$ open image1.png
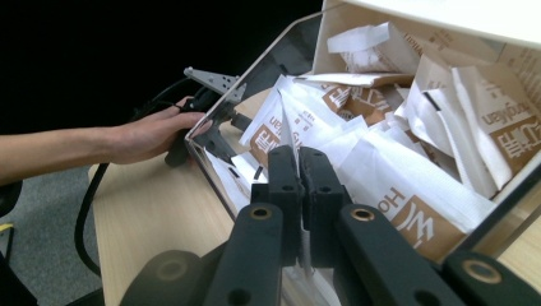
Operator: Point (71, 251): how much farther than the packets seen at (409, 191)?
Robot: 41.7 inches
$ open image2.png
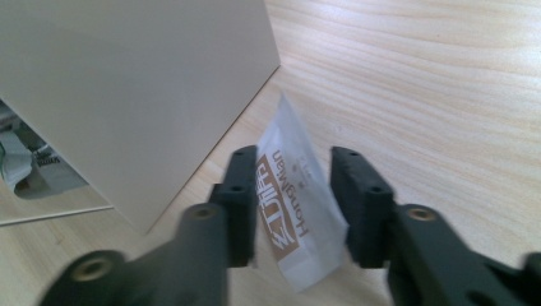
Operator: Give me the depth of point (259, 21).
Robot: 5.6 inches
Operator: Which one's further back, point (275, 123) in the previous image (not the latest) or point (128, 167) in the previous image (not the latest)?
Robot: point (128, 167) in the previous image (not the latest)
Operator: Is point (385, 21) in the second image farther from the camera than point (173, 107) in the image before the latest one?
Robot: no
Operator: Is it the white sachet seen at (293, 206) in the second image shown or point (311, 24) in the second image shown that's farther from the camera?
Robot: point (311, 24) in the second image shown
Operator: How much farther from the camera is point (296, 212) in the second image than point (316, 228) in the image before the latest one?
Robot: 0.9 inches
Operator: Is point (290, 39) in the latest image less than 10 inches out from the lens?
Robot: yes
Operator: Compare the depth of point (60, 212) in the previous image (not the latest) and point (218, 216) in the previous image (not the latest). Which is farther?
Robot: point (60, 212) in the previous image (not the latest)
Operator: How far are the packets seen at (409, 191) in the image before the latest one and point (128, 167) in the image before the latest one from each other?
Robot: 17.8 inches
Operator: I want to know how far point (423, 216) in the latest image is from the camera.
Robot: 2.7 inches
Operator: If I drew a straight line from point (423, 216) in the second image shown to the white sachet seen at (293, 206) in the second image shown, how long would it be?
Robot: 1.8 inches
